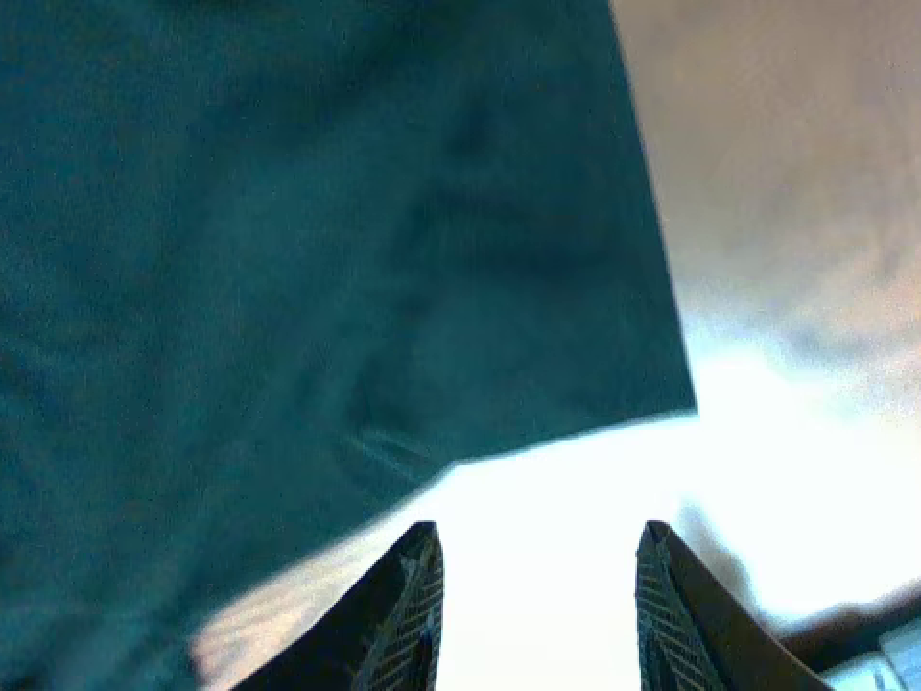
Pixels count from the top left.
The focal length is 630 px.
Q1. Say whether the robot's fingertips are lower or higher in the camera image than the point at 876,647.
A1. higher

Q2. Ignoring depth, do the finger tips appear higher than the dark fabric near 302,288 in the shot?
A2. no

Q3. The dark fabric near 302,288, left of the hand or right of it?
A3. left

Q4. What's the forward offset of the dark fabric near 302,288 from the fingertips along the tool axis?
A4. 242 millimeters

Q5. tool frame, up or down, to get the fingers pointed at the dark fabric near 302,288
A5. down

